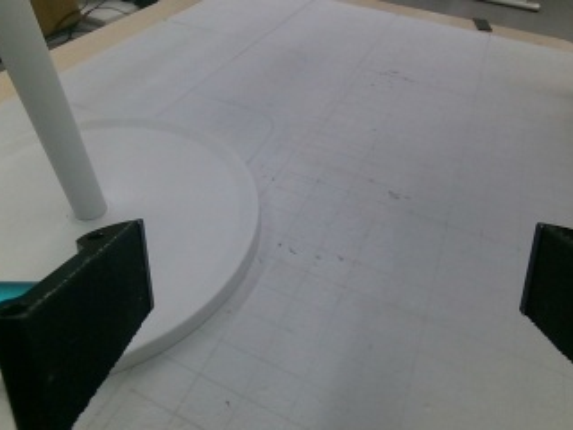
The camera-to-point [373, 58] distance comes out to 447 mm.
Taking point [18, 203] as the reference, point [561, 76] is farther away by 191 mm.
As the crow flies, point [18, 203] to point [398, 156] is 273 mm.
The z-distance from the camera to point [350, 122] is 349 mm.
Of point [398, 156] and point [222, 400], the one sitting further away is point [398, 156].
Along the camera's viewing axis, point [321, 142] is 327 mm out.
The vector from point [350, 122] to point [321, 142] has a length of 42 mm.
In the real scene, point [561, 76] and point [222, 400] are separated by 500 mm, point to point.
